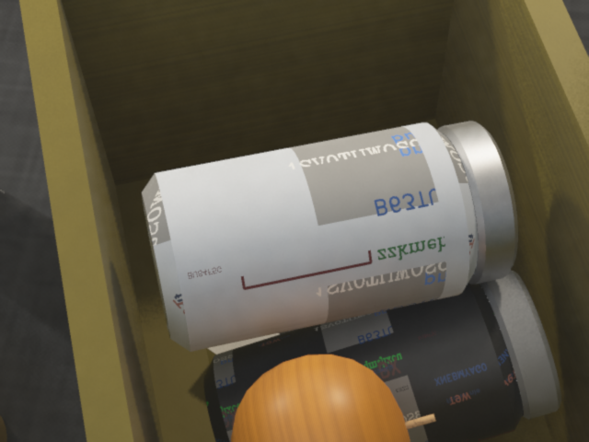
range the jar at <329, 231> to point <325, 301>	0.026 m
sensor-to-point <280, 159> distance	0.404 m
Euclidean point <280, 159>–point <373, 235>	0.043 m
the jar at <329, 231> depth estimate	0.389 m
